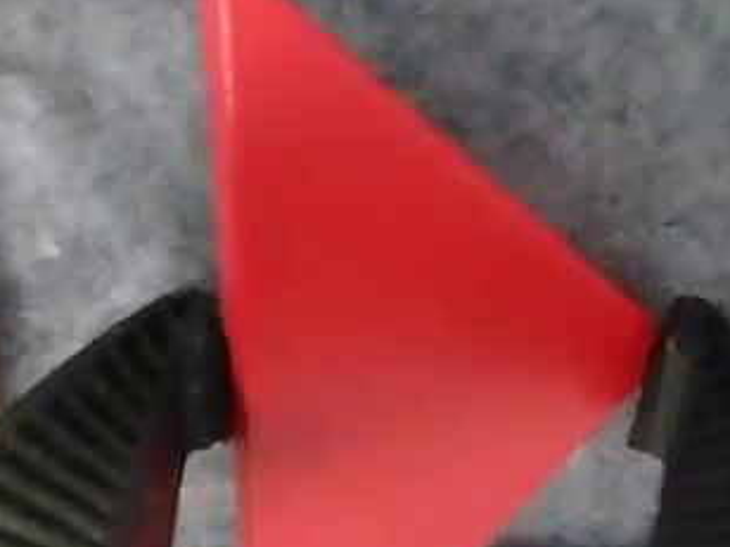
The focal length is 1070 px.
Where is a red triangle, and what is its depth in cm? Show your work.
Location: (427, 349)
Opposite edges: (225, 328), (629, 300)
Size in pixels = √((629 − 225)² + (328 − 300)²) = 405 px
Actual size ≈ 4.1 cm
Distance = focal length × actual size / size in pixels = 1070 × 4.1 / 405 = 10.8 cm
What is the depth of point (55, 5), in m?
0.110
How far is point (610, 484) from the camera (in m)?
0.126
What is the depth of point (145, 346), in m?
0.108
